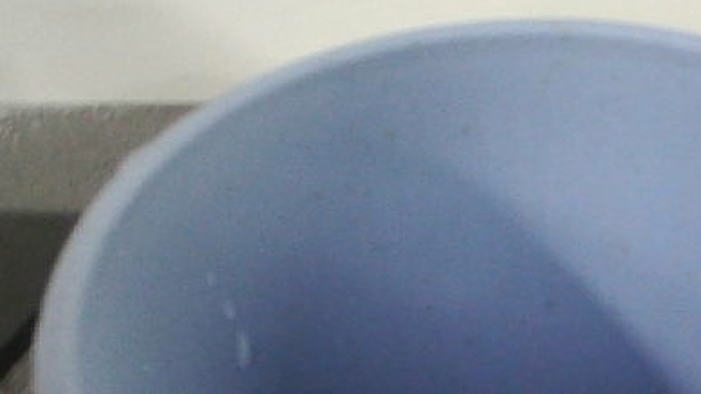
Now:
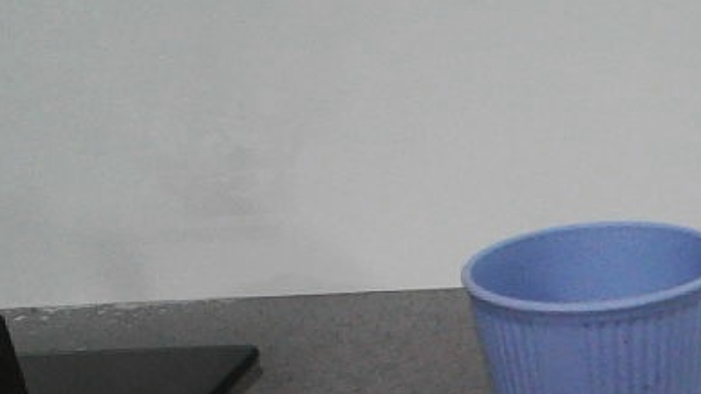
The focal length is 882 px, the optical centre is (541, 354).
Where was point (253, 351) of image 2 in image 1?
hidden
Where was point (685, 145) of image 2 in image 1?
out of view
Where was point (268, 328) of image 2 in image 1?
hidden
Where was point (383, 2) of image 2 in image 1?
out of view
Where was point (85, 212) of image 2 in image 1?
out of view
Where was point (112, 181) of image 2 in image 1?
out of view
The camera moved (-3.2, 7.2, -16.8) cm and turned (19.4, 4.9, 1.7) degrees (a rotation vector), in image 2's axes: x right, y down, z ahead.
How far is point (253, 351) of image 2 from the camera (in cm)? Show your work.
Match in image 1: hidden, so can't triangulate
Depth ≈ 49.2 cm
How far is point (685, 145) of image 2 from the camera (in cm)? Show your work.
Match in image 1: out of view, so can't triangulate
Depth ≈ 52.4 cm
